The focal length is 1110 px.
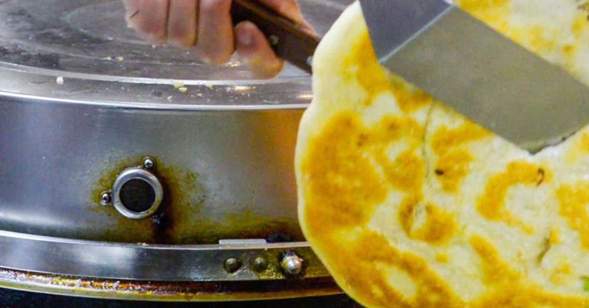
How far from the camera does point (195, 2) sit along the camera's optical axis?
63.0 inches

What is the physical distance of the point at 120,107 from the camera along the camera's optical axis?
1461mm

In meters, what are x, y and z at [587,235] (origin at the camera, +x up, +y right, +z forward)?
(-0.08, 0.30, 1.13)

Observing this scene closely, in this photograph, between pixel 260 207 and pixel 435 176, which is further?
pixel 260 207

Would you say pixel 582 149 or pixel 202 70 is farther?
pixel 202 70

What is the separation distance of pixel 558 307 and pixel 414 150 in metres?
0.23

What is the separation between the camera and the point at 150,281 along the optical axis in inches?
58.9

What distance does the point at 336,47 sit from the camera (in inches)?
44.1

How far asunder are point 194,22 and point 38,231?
0.36m

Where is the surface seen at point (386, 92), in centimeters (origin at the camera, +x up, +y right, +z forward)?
(6, 9, 114)

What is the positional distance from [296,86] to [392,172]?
43 cm

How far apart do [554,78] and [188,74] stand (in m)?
0.67

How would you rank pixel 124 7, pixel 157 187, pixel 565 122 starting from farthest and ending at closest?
pixel 124 7, pixel 157 187, pixel 565 122

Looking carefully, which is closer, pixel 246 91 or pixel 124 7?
pixel 246 91

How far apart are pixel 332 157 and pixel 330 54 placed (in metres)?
0.11

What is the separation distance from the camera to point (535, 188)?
114 cm

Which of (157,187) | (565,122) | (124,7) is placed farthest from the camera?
(124,7)

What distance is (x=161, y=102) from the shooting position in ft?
4.82

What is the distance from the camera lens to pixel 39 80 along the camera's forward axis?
5.08 ft

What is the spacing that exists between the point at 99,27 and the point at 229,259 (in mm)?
609

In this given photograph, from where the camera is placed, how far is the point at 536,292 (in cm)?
116

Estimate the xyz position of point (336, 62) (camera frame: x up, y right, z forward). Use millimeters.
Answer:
(92, 43, 1122)

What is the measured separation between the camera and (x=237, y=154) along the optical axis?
1480 millimetres
